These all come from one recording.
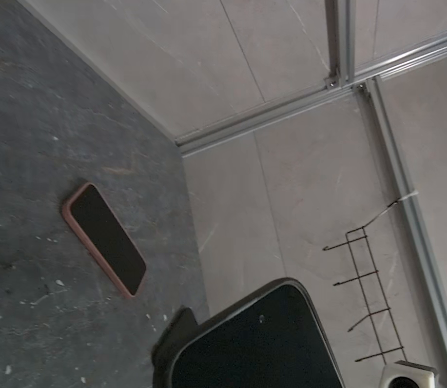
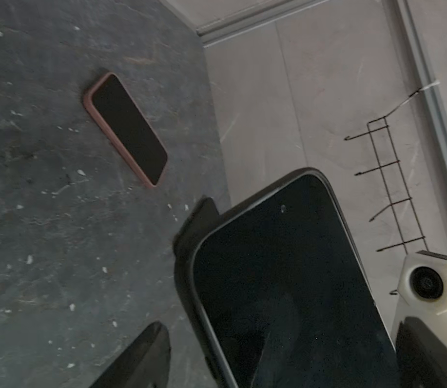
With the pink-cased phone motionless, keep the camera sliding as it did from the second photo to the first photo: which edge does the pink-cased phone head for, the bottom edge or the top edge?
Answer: the bottom edge
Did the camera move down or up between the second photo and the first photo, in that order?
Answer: up
